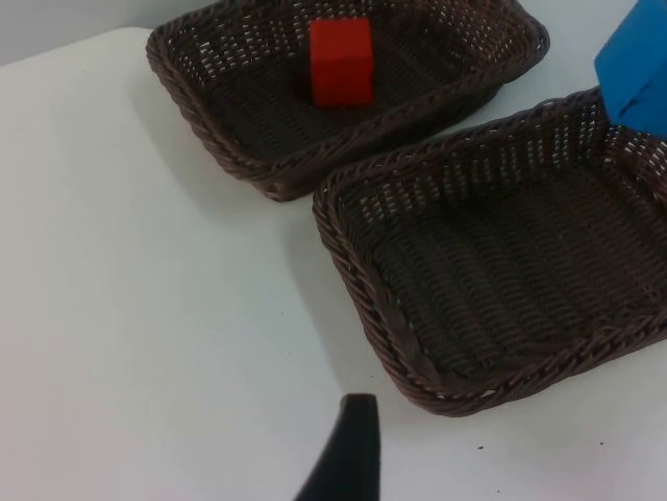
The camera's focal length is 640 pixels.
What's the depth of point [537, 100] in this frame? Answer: approximately 57.9 cm
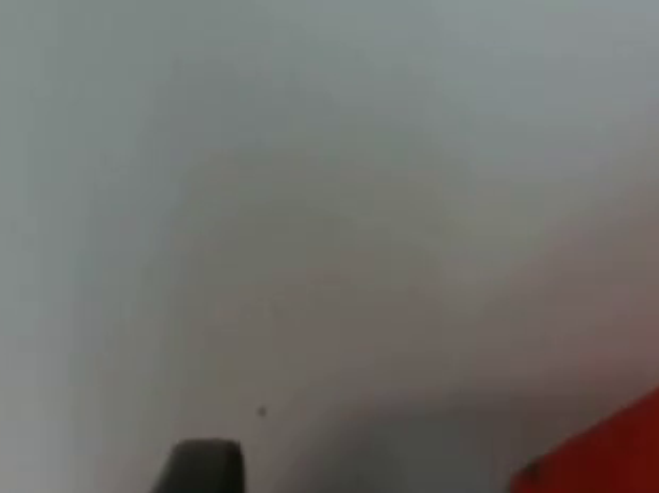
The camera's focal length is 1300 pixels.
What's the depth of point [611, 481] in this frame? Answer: approximately 12.0 cm
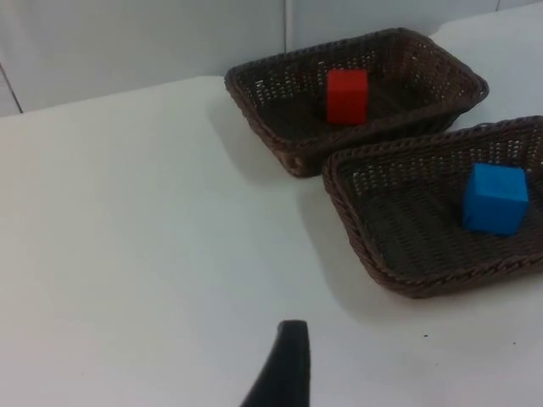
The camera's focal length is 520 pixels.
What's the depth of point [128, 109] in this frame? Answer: approximately 73.4 cm
